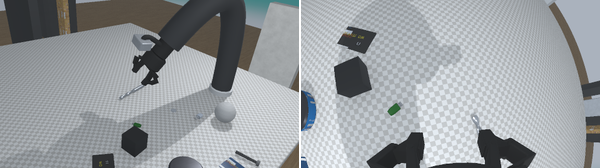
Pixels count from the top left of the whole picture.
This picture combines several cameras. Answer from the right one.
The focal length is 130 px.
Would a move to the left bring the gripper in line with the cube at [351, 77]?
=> yes
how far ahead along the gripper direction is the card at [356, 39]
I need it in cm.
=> It's 16.9 centimetres.
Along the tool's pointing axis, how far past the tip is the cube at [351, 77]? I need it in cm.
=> Roughly 8.0 centimetres ahead of the tips.
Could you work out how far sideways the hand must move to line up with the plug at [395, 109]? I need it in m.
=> 0.089 metres to the left, roughly.
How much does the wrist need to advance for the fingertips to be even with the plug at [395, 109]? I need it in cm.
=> The plug at [395, 109] is 10.2 centimetres ahead.
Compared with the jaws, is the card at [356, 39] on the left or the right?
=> Left, no doubt.
